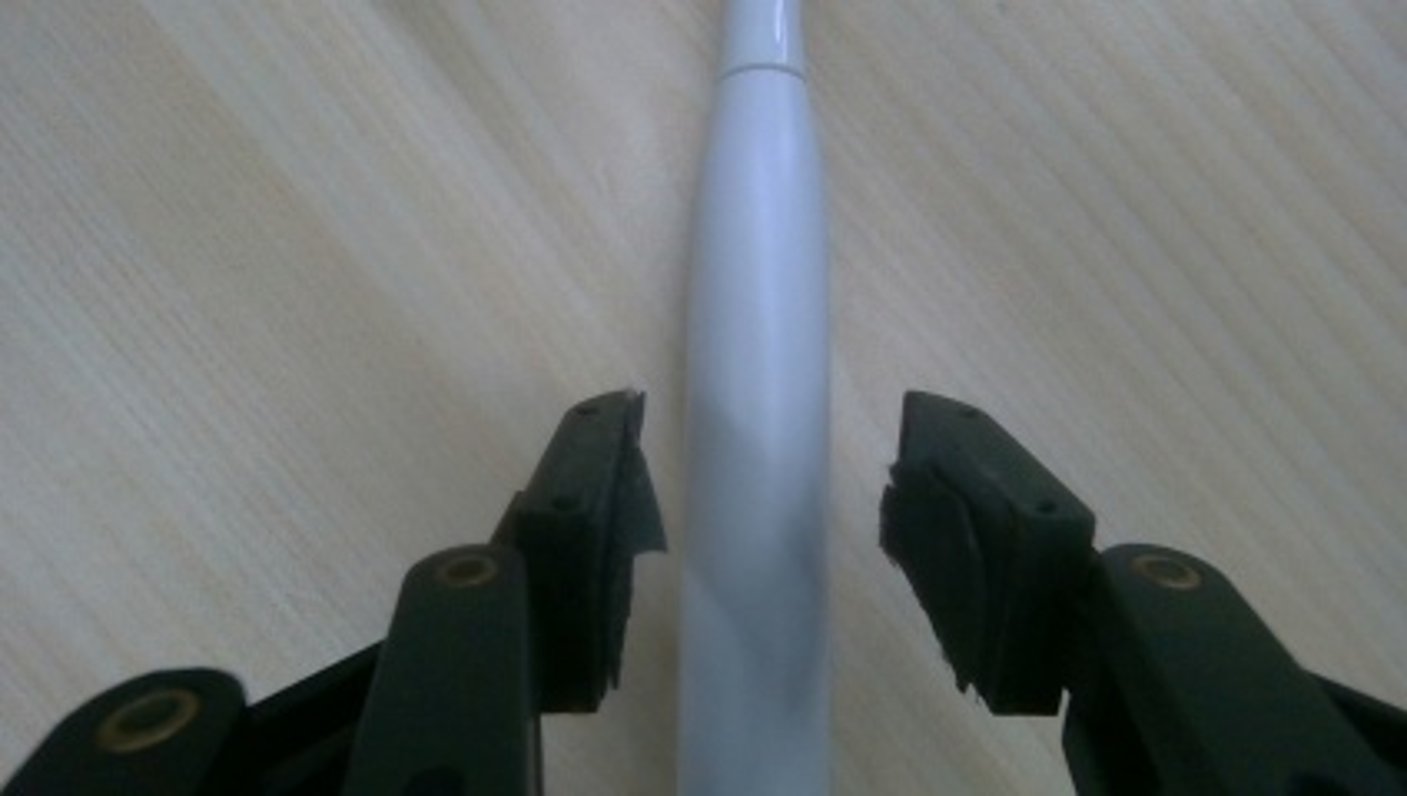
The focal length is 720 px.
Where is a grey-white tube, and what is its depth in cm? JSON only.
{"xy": [754, 655], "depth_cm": 11.4}
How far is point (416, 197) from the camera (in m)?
0.138
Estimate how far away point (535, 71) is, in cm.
14.1
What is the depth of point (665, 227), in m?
0.141
